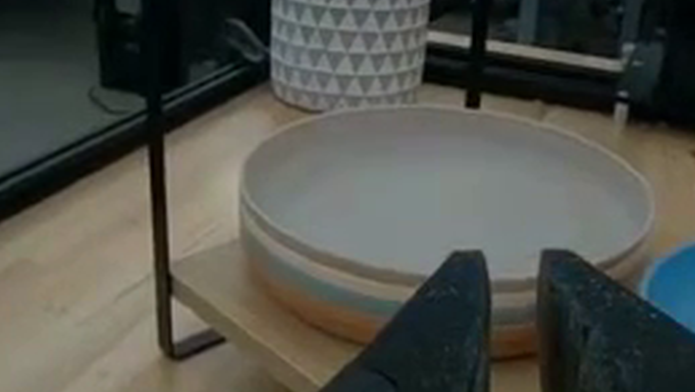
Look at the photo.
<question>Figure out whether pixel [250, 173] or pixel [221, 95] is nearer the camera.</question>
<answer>Pixel [250, 173].</answer>
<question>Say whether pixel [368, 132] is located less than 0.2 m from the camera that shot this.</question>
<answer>no</answer>
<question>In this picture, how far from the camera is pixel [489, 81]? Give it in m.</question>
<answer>Pixel [489, 81] sits about 0.822 m away.</answer>
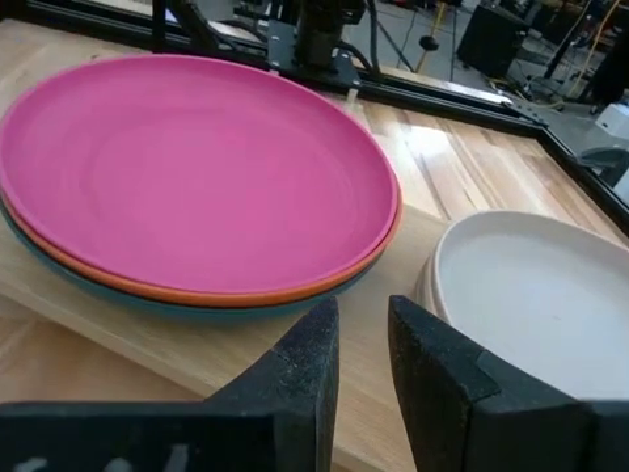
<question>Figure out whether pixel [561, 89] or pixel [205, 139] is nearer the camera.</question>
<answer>Pixel [205, 139].</answer>
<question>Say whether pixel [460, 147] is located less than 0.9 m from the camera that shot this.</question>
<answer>yes</answer>
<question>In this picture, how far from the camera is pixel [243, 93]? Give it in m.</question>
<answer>Pixel [243, 93] sits about 0.283 m away.</answer>
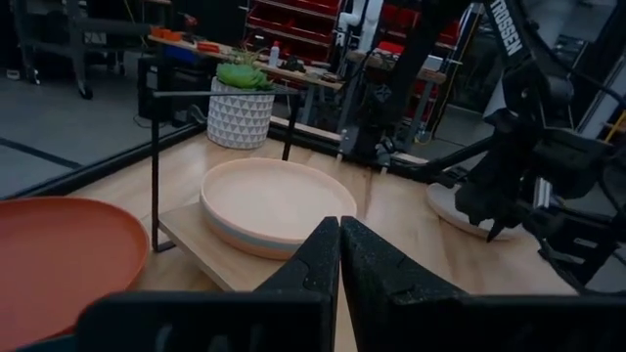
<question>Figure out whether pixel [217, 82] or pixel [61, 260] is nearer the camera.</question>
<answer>Pixel [61, 260].</answer>
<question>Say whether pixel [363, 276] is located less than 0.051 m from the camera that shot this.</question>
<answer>no</answer>
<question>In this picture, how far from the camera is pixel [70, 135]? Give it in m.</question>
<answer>Pixel [70, 135] sits about 2.576 m away.</answer>
